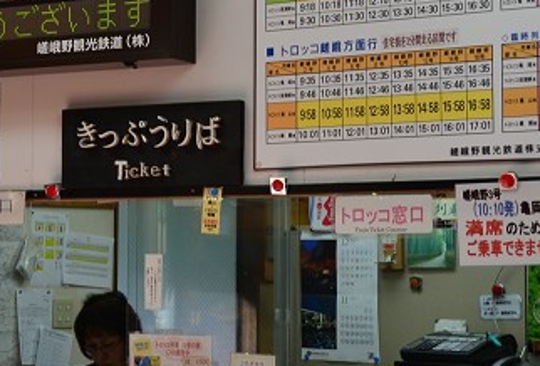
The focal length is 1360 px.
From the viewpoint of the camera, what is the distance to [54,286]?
186 inches

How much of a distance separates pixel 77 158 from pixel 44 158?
0.54ft

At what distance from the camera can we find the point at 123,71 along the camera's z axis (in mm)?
4344

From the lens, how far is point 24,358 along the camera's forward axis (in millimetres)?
4795

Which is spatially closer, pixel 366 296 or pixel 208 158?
pixel 208 158

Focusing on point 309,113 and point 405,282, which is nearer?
point 309,113

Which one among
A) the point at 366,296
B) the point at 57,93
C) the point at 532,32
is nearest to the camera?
the point at 532,32

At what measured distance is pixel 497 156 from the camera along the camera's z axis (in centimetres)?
377

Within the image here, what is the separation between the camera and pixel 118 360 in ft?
14.8

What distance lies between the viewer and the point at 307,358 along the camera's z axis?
5.72m

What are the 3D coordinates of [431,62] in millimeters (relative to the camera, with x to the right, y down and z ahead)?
(452, -337, 3873)

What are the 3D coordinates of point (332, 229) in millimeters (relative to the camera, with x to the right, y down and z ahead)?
(182, 135, 4022)

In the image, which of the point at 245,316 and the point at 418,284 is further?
the point at 418,284

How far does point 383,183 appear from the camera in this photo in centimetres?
390

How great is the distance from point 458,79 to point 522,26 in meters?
0.22

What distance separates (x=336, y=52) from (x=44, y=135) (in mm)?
1066

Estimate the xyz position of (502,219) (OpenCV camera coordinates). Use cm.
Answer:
(62, 10, 374)

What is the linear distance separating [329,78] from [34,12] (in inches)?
38.0

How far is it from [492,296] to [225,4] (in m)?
2.29

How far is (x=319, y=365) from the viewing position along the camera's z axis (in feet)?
18.2

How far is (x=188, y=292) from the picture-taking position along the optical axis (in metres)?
4.23

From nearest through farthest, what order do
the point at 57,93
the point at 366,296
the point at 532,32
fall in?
the point at 532,32 < the point at 57,93 < the point at 366,296

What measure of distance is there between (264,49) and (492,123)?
74 cm
